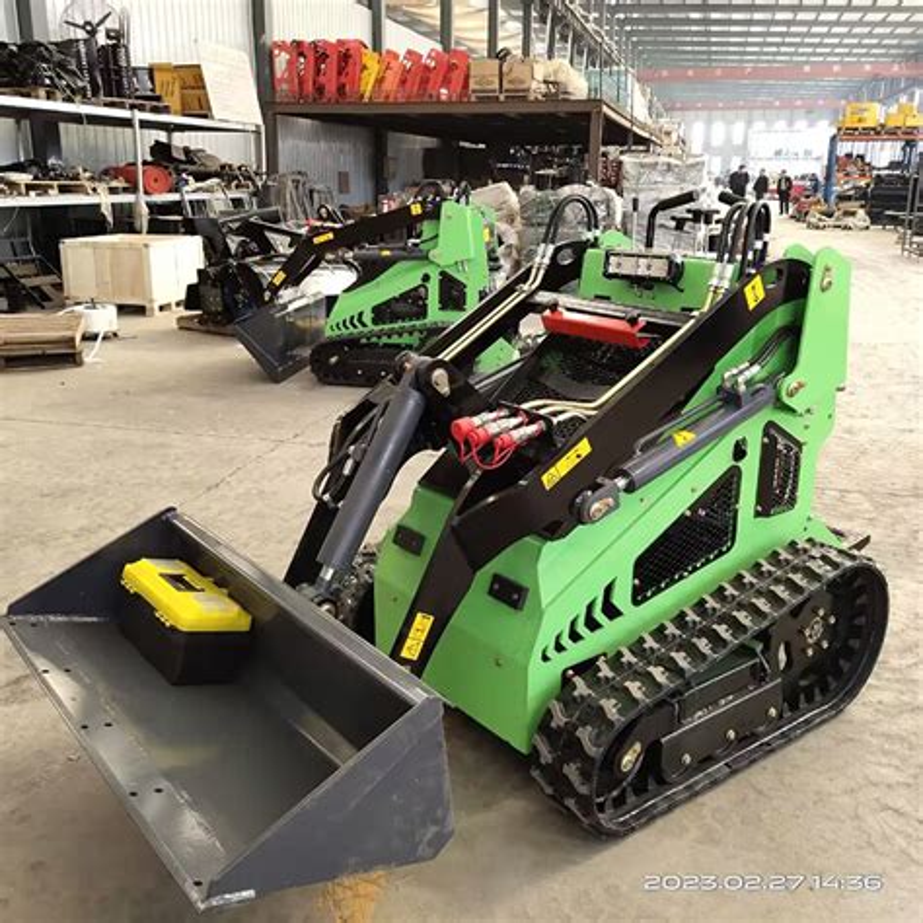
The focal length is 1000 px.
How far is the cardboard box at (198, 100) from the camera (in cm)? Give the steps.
Edges: (181, 105), (211, 105)
True span ≈ 34.8 cm
Span in the image = 211 - 181 = 30 px
Depth = focal length × true span / span in the image = 1000 × 34.8 / 30 = 1160.0 cm
